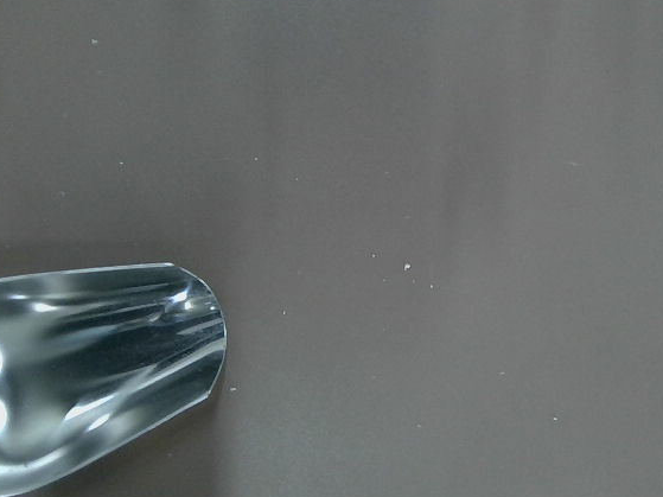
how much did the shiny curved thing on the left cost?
i can't tell its price from a photo.

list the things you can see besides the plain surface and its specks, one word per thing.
scoop

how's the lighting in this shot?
dim, with some bright reflections

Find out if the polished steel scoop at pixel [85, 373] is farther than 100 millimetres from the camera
Yes

